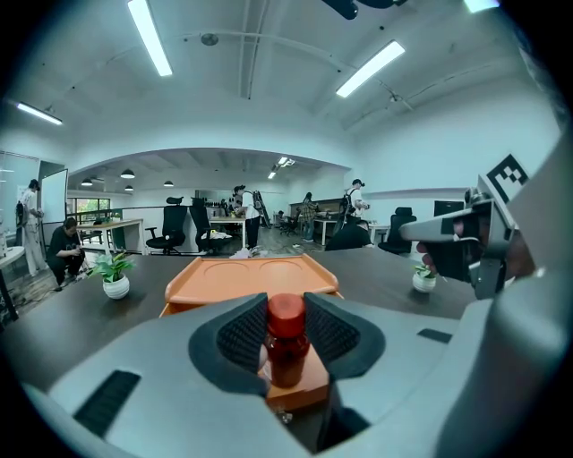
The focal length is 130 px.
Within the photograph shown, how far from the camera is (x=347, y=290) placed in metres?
0.30

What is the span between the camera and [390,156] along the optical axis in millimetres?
2243

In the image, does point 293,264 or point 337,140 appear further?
point 337,140

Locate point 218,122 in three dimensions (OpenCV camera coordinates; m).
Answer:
(-1.378, -2.159, 2.141)

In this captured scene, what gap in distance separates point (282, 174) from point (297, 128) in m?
2.90

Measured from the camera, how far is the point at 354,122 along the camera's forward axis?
250.1 cm

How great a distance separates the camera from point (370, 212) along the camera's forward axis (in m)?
3.00

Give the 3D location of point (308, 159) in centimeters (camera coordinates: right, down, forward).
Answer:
(51.1, -159.1, 289.2)

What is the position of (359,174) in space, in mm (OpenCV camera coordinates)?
(1892, -1392, 3111)

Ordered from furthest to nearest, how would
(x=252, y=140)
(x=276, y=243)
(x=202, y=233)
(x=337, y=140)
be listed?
(x=276, y=243)
(x=337, y=140)
(x=252, y=140)
(x=202, y=233)

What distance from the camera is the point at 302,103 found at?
2.43m

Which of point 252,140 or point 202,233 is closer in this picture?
point 202,233

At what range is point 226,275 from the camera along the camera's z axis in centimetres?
22.1

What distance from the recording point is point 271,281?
0.21 m

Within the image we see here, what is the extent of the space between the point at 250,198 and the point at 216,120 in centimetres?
182.1

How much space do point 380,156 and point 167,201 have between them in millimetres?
4445

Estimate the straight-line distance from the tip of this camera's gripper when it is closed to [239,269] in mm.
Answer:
169

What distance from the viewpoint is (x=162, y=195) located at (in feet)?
14.03

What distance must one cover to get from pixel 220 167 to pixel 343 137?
14.594ft

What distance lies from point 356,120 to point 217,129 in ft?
10.11

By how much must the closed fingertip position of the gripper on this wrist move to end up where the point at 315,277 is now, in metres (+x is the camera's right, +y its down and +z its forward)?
(0.043, 0.033, 0.116)

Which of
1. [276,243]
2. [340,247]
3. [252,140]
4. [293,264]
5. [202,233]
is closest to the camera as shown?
[293,264]

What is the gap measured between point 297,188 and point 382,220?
376.2cm

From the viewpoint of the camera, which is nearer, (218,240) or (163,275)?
(163,275)

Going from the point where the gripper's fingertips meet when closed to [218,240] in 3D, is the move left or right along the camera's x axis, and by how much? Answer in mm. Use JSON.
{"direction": "left", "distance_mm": 1134}

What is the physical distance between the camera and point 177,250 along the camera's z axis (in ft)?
6.99

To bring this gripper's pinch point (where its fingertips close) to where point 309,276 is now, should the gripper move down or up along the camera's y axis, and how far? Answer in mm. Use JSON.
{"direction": "down", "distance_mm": 32}
